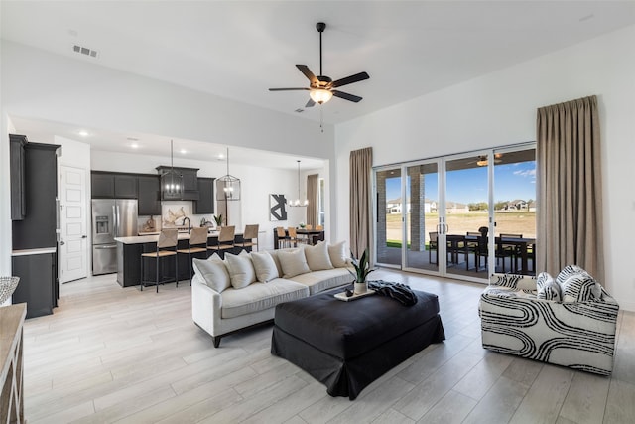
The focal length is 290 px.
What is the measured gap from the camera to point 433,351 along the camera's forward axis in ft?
9.63

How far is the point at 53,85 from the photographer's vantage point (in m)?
4.00

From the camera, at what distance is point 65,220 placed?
621cm

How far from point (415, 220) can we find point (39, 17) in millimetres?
6633

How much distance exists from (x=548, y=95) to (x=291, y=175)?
862 cm

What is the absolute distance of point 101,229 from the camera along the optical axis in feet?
23.4

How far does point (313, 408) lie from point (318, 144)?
6153mm

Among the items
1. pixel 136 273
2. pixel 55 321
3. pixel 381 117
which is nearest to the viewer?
pixel 55 321

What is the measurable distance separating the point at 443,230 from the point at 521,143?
81.2 inches

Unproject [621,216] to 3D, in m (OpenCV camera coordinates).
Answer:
(4.14, 0.07, 3.97)

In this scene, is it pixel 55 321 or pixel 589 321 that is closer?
pixel 589 321

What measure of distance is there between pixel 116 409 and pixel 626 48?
6.89 m

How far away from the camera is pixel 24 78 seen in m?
3.82

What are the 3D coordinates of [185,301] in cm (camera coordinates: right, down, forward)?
(-214, 144, 471)

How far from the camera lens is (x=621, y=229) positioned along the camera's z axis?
397 cm

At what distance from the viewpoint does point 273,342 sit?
9.60 feet

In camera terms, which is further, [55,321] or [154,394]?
[55,321]

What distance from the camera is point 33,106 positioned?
12.6 ft

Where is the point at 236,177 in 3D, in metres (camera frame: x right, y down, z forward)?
(-2.79, -1.20, 10.06)

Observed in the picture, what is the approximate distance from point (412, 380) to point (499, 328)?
110 cm

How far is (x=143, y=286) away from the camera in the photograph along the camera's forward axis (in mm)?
5598

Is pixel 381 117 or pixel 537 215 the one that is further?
pixel 381 117

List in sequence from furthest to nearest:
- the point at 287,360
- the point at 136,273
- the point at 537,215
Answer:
the point at 136,273, the point at 537,215, the point at 287,360
